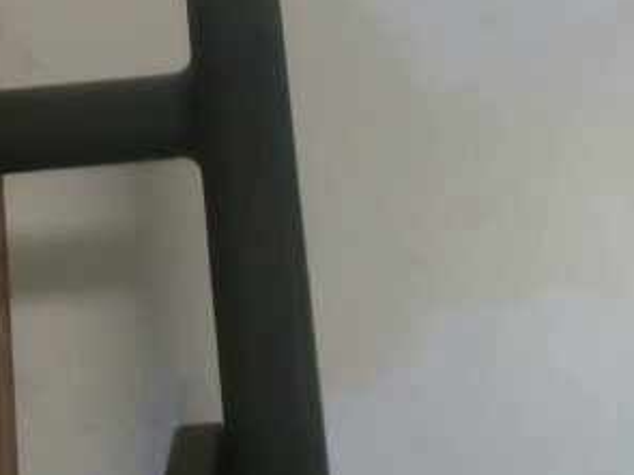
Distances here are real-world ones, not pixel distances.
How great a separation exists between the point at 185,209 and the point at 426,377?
0.202 ft

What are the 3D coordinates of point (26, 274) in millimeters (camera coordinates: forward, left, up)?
(271, 61, -8)

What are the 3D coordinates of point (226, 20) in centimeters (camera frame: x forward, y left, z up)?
(18.3, 1.3, 3.1)

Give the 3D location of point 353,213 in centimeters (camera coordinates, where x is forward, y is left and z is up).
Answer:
(27.5, -0.8, 0.5)

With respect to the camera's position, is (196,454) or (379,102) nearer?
(196,454)

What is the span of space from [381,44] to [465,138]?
28 millimetres

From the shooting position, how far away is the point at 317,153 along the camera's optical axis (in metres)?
0.277

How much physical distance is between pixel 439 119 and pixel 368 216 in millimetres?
26

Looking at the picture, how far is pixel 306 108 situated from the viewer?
0.279m

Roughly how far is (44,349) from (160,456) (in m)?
0.033

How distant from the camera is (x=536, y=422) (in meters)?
0.267

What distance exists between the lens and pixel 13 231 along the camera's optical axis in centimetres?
27.2

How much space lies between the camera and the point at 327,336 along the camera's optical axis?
0.885 feet

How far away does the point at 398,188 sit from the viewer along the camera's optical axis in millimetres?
276

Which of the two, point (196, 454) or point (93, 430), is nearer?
point (196, 454)

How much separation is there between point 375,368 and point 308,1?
8.2 cm

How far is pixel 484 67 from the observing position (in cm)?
28.2

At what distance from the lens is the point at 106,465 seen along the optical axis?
0.263 m

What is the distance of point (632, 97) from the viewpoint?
281mm
